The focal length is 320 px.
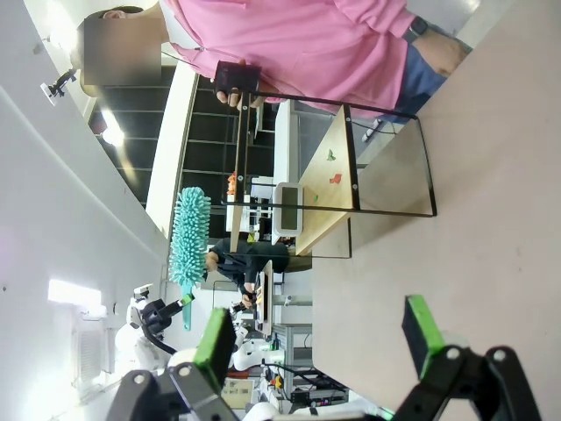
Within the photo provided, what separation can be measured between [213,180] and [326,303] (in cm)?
449.6

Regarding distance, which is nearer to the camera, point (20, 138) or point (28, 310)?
point (20, 138)

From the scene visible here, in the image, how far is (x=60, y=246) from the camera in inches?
95.14

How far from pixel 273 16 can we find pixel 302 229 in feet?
1.601

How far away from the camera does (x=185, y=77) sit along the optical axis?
16.881 feet

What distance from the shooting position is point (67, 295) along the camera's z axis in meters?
2.525

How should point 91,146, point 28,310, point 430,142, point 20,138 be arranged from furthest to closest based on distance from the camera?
point 91,146 > point 28,310 > point 20,138 > point 430,142

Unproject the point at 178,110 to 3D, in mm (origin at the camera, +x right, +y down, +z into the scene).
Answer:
(-1650, -1884, 5095)

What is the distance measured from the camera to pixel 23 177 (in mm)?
1805

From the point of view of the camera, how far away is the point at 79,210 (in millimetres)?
2747

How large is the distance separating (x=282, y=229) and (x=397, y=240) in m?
0.275

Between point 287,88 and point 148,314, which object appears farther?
point 148,314

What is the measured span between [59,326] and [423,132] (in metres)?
3.080

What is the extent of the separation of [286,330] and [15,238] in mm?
2440

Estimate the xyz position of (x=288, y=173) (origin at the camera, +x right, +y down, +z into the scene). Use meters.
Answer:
(0.107, -0.358, 2.422)

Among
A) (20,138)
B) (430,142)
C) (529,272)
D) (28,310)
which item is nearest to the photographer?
(529,272)

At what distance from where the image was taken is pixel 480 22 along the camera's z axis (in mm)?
1153

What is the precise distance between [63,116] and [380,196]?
2.620 meters

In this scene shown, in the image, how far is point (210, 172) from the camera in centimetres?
533.6

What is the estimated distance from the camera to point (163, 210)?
4.959 meters

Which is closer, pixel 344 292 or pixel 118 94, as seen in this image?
pixel 344 292

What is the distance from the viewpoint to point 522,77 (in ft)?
0.982

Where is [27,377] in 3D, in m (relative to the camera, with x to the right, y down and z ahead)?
(-1.924, 1.225, 1.718)
